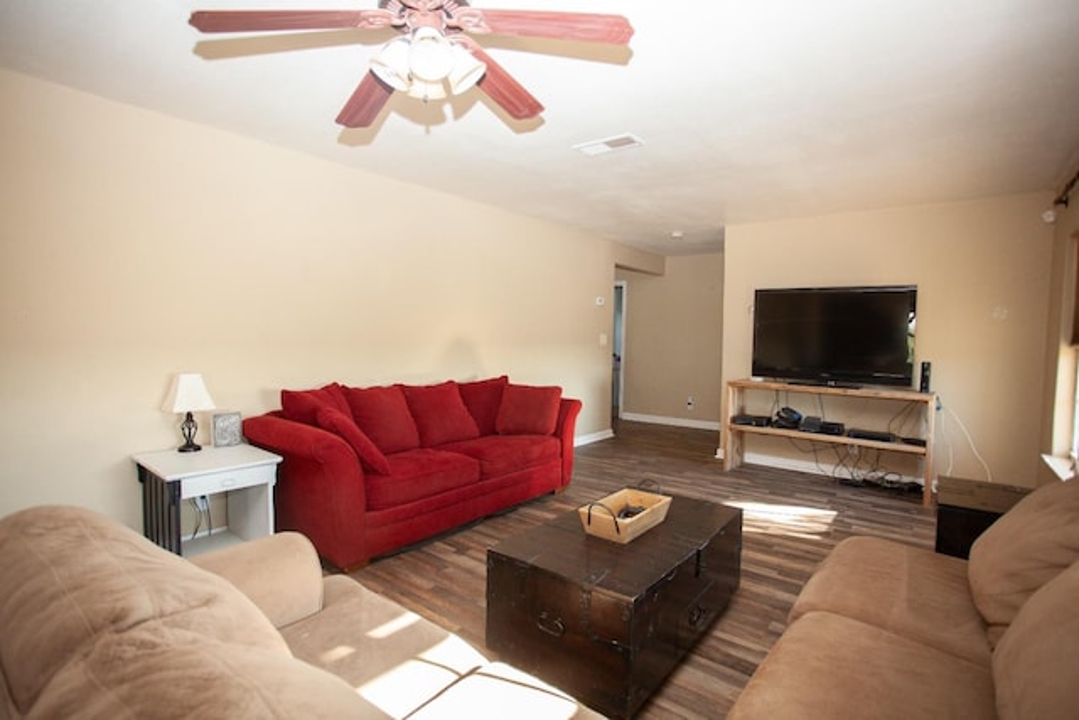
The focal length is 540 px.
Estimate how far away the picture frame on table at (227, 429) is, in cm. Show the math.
Edges: (227, 412), (227, 446)
Actual size ≈ 20.2 cm
Size in pixels = 446 − 412 = 34 px
Distance = focal length × actual size / size in pixels = 540 × 20.2 / 34 = 320.8 cm
